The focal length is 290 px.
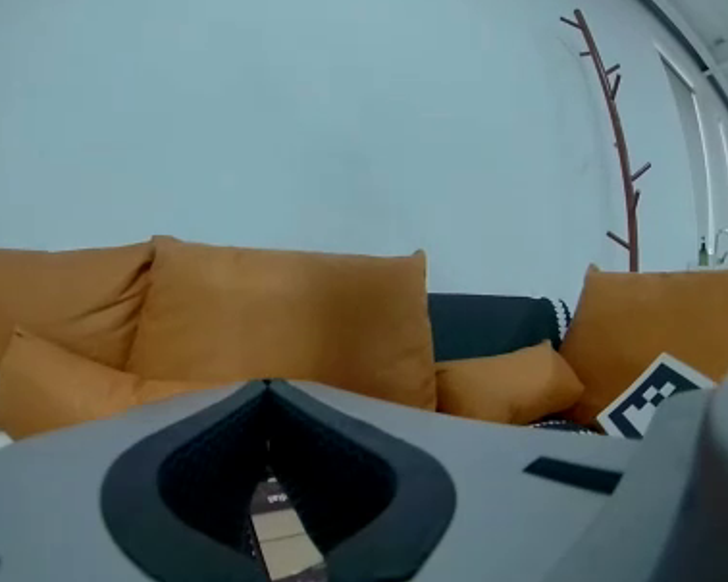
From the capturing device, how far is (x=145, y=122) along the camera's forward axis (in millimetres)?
489

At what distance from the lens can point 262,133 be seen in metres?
0.59

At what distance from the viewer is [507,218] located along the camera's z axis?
836 mm

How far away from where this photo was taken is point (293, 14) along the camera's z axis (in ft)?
1.89

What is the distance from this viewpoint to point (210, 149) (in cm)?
55.6

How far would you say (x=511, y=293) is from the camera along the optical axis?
2.803 feet

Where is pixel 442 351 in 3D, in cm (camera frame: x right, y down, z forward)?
(16.6, 12.8, 64.8)

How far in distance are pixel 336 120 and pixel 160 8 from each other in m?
0.63

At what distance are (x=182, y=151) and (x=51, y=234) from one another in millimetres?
418

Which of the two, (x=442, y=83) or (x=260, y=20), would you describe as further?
(x=442, y=83)

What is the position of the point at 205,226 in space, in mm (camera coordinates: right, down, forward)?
(-352, -141, 574)

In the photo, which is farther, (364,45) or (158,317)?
(364,45)

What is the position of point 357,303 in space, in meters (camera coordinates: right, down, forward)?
(-0.010, 0.020, 0.481)

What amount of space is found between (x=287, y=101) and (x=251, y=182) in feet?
0.76

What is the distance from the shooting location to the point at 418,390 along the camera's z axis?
0.49 metres

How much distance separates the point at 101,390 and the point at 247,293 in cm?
24.6

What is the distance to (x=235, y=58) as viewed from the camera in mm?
544

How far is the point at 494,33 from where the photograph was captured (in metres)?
0.79

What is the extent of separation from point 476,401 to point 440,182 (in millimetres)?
519

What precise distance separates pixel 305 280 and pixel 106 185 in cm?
55.3

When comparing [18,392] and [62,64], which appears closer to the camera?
[18,392]
